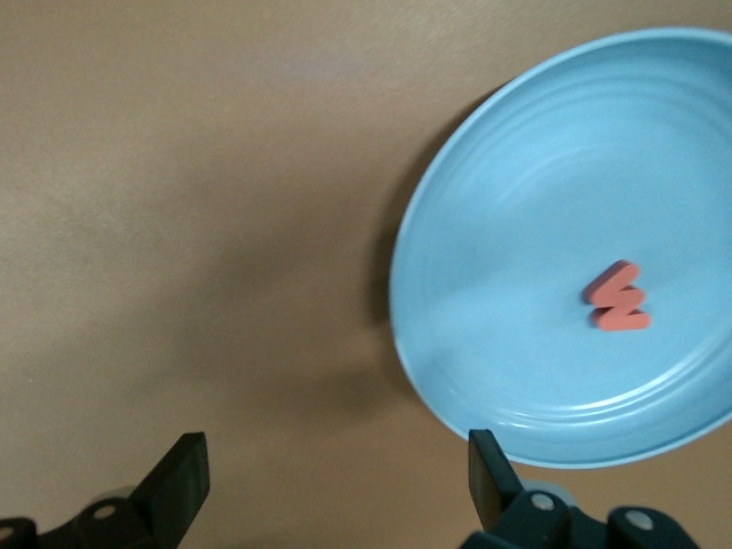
From the camera's own point of view, is the red-pink letter toward its right or left?
=> right
Which side, right or left, should the arm veer to avoid clipping the red-pink letter?
=> left
If the left half of the photo were blacked out, could you still see the blue plate at 572,245?
=> yes
